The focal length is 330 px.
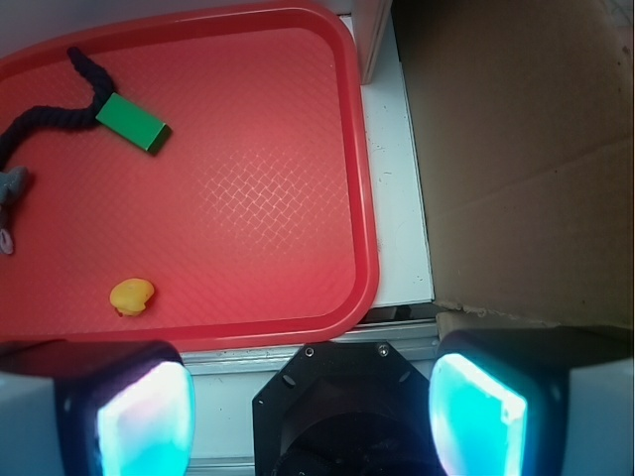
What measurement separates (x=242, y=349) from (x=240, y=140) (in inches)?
8.28

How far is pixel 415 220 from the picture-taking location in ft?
1.067

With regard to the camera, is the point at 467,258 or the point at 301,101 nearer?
the point at 467,258

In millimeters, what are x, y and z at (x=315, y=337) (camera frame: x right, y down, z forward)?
(13, 89, 307)

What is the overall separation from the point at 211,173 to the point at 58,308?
21.6cm

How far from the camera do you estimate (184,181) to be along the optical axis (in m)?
0.332

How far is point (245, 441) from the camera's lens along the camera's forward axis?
322mm

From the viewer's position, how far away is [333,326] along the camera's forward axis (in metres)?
0.305

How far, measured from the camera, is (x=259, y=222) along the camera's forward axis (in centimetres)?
32.8

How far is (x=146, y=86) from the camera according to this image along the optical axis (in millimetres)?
338

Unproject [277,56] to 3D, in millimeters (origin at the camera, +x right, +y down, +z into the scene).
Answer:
(-26, -197, 338)

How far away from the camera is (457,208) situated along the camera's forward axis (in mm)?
251

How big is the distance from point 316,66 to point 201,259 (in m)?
0.231

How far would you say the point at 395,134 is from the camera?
0.329 m

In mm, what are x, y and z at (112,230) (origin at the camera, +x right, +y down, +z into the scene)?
(-195, -13, 331)

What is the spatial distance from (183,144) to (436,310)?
1.005 feet

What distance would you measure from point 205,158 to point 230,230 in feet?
0.260

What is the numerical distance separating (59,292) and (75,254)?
0.044 meters

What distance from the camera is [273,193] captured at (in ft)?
1.081
